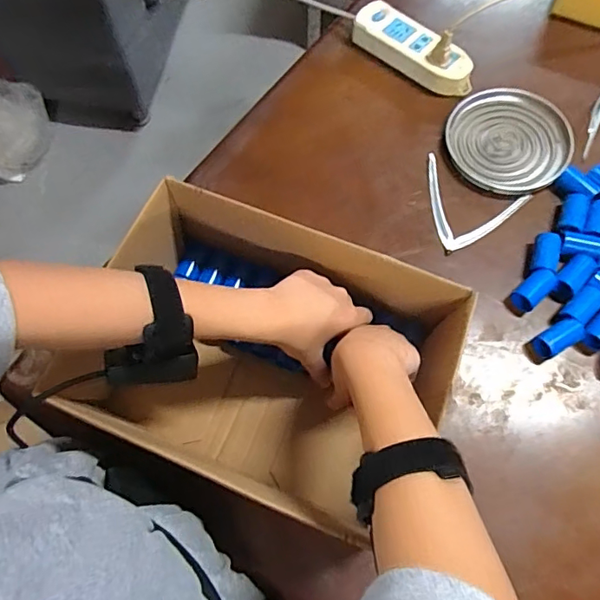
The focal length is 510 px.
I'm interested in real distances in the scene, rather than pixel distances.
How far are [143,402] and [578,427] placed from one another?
424 mm

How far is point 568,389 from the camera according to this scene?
51.3 cm

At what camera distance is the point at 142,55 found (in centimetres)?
135.5

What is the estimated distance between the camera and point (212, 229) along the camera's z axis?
1.614 ft

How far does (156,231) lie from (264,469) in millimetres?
245

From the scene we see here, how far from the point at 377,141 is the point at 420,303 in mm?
257

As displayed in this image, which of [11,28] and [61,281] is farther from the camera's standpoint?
[11,28]

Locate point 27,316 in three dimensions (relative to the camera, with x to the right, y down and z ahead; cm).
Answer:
(-16.4, 1.0, 30.5)

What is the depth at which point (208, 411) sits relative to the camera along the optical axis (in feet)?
1.613

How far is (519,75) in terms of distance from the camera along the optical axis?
0.669m

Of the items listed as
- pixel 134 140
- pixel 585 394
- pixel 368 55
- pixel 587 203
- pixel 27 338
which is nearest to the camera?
pixel 27 338

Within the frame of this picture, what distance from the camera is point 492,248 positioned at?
1.874 feet

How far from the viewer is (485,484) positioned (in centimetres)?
48.1

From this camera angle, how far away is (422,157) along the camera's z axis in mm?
611

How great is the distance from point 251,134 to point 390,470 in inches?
18.13

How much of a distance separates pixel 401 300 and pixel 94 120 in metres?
1.320

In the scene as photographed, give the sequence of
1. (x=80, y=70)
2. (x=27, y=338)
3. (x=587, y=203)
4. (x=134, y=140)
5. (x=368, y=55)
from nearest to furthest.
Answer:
(x=27, y=338) → (x=587, y=203) → (x=368, y=55) → (x=80, y=70) → (x=134, y=140)

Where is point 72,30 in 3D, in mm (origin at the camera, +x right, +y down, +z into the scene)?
(-520, -614, 1158)

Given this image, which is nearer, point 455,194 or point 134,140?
point 455,194

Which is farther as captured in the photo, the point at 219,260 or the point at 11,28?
the point at 11,28

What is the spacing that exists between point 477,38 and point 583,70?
0.144 m

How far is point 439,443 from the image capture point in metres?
0.281

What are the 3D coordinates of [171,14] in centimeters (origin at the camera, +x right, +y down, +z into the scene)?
(-38.0, -84.3, 149.8)
